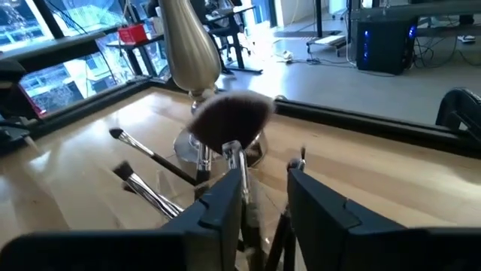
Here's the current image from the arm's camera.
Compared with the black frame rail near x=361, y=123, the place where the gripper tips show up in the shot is lower.
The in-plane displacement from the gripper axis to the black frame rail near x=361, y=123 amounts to 14.2 centimeters right and 4.2 centimeters down.
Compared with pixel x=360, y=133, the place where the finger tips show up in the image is lower.
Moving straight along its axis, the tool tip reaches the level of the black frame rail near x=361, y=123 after 21.1 centimeters.
